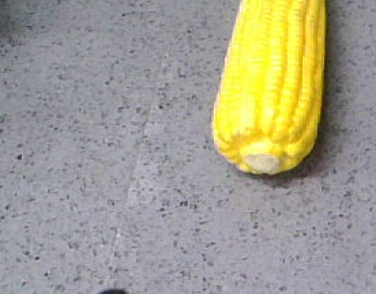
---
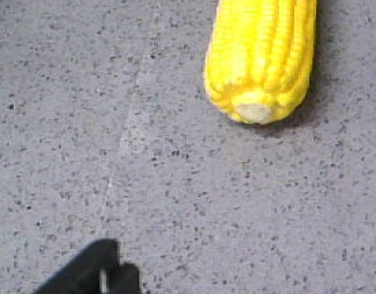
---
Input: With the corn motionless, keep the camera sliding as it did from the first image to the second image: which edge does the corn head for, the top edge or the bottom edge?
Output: The top edge
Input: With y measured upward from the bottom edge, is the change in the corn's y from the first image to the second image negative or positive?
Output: Positive
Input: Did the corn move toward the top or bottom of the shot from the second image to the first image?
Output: Bottom
